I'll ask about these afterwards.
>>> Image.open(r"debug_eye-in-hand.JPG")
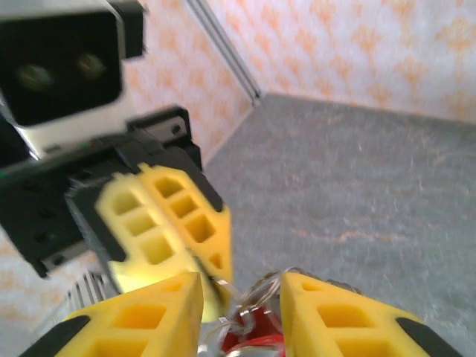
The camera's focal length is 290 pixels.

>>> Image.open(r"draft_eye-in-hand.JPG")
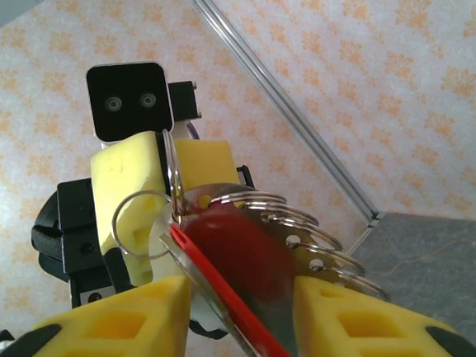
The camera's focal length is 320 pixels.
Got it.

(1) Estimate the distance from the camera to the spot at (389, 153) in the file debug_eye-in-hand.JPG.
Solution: 0.534m
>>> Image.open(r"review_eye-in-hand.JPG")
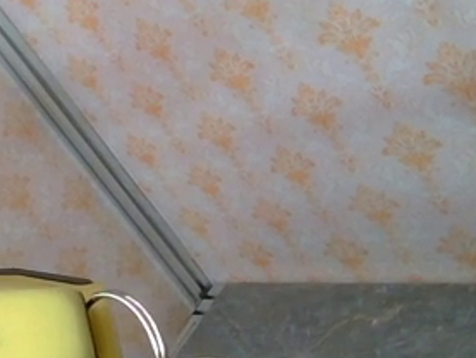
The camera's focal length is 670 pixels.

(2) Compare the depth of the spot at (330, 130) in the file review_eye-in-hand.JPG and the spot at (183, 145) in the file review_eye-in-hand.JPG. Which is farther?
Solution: the spot at (183, 145) in the file review_eye-in-hand.JPG
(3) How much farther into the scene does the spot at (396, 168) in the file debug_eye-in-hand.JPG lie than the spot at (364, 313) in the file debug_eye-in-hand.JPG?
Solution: 0.443m
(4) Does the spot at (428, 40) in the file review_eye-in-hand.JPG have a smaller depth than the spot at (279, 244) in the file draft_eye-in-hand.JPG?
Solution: no
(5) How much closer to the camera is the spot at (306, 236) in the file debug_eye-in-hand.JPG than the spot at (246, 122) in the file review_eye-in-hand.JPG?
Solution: 0.199m
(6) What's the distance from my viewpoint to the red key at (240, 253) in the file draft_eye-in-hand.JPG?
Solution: 0.092m
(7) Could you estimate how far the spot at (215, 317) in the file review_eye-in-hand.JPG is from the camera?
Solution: 0.878m
